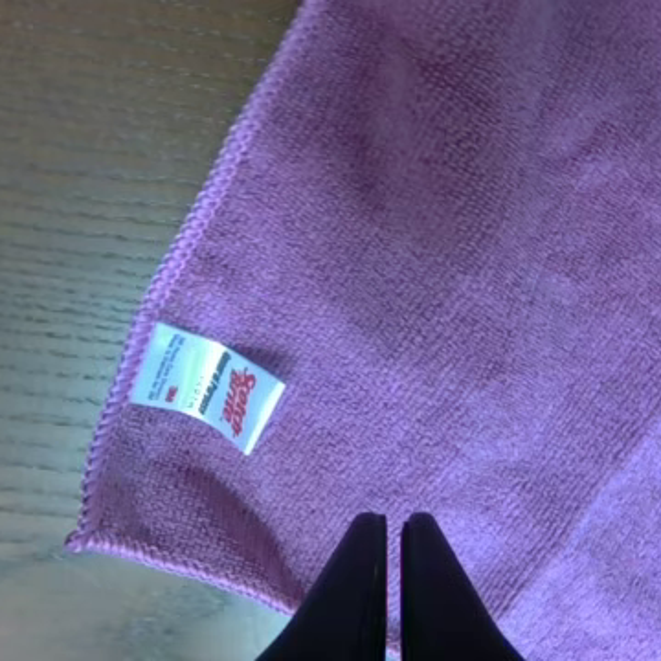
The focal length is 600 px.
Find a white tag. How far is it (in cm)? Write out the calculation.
Location: (199, 379)
Edges: (145, 358), (268, 414)
Apparent span = √((268 − 145)² + (414 − 358)²) = 135 px
Physical span ≈ 3.5 cm
Depth = focal length × physical span / apparent span = 600 × 3.5 / 135 = 15.6 cm
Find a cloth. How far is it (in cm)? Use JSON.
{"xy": [575, 239], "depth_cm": 15.6}
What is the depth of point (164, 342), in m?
0.152
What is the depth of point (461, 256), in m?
0.152
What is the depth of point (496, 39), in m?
0.144
